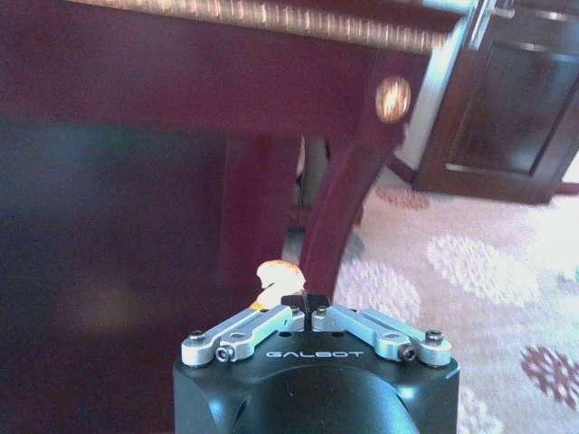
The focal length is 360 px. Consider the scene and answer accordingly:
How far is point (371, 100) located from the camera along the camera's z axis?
0.417m

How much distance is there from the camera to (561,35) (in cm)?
155.2

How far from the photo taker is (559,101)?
5.554ft

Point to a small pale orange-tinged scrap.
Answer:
(274,279)

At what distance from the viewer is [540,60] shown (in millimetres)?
1594

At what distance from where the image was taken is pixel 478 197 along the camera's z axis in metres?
1.958
